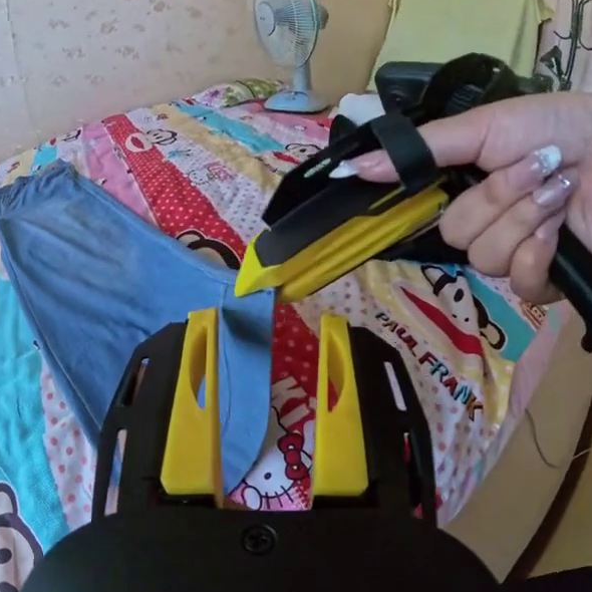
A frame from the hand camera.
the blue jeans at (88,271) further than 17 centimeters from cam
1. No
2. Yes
2
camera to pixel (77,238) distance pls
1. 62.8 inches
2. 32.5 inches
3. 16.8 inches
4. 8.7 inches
3
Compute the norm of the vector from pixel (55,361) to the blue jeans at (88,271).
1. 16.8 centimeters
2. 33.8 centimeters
1
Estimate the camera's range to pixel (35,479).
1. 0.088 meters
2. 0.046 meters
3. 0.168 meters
3
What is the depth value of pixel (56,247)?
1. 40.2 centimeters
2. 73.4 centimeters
1
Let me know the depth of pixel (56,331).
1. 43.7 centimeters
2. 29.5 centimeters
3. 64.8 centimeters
2
